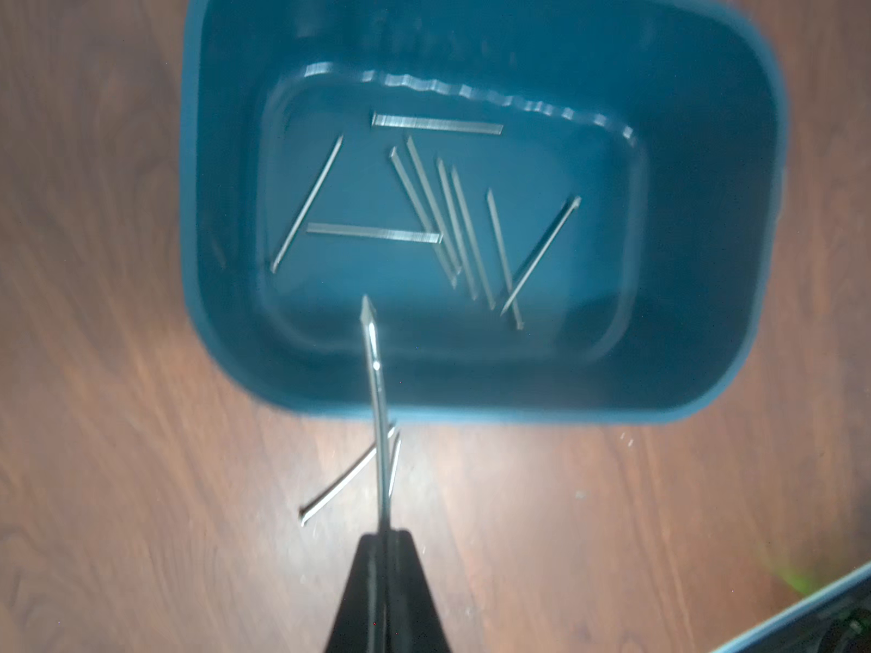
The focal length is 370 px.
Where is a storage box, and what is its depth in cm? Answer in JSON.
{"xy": [756, 227], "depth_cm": 16.4}
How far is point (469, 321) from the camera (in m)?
0.207
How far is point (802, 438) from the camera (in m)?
0.255
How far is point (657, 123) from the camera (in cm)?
19.8
